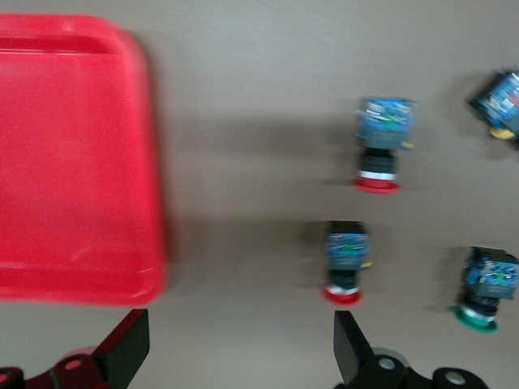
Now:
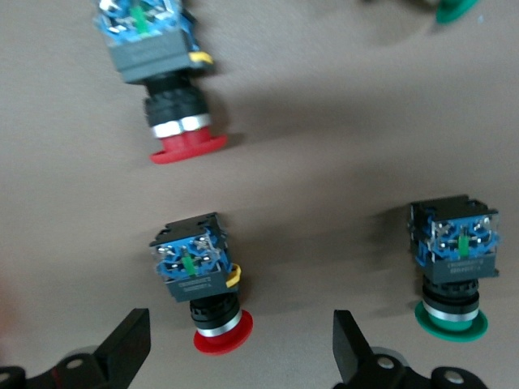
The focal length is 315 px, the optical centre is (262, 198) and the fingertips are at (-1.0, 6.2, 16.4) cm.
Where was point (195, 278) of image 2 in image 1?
[347, 257]
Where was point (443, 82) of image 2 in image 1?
[513, 187]
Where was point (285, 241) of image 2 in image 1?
[394, 250]
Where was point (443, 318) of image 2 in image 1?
[472, 317]
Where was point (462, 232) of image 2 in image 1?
[501, 270]
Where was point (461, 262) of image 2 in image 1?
[496, 286]
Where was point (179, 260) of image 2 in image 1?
[343, 245]
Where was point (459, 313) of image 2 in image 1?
[484, 315]
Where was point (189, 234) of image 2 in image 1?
[356, 232]
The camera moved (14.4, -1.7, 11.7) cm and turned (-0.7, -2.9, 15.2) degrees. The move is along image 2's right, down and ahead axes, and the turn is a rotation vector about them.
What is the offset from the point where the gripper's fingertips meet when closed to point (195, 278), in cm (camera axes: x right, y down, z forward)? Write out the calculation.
Same point in image 1: (347, 257)
Lens distortion: small
With the camera's turn undone = (347, 257) rotated by (0.7, 2.9, -15.2) degrees = (376, 227)
Parallax in x = 376 - 195 = 181 px
Pixels from centre = 376 - 262 = 114 px
Depth = (focal length · move right - pixels from centre · move ahead) / parallax = (315 · 14.4 - 114 · 11.7) / 181 = (4536 - 1333.8) / 181 = 3202.2 / 181 = 17.7 cm
Right of the camera = (x - centre x) · depth / focal length = (195 - 262) · 17.7 / 315 = -3.8 cm
Down from the camera = (y - centre y) · depth / focal length = (278 - 198) · 17.7 / 315 = 4.5 cm
Offset = (right, down, depth) - fingertips = (-3.8, 4.5, 17.7) - (-1.0, 6.2, 16.4) = (-2.8, -1.7, 1.3) cm
Would the fingertips close on that exact spot? maybe
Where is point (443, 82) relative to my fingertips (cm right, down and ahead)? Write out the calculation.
Same point in image 1: (513, 187)
Lens distortion: small
With the camera's turn undone = (513, 187) rotated by (0.7, 2.9, -15.2) degrees = (528, 112)
Parallax in x = 528 - 443 = 85 px
Pixels from centre = 528 - 262 = 266 px
Depth = (focal length · move right - pixels from centre · move ahead) / parallax = (315 · 14.4 - 266 · 11.7) / 85 = (4536 - 3112.2) / 85 = 1423.8 / 85 = 16.8 cm
Right of the camera = (x - centre x) · depth / focal length = (443 - 262) · 16.8 / 315 = 9.7 cm
Down from the camera = (y - centre y) · depth / focal length = (82 - 198) · 16.8 / 315 = -6.2 cm
Offset = (right, down, depth) - fingertips = (9.7, -6.2, 16.8) - (-1.0, 6.2, 16.4) = (10.7, -12.4, 0.4) cm
Would the fingertips close on that exact spot? no
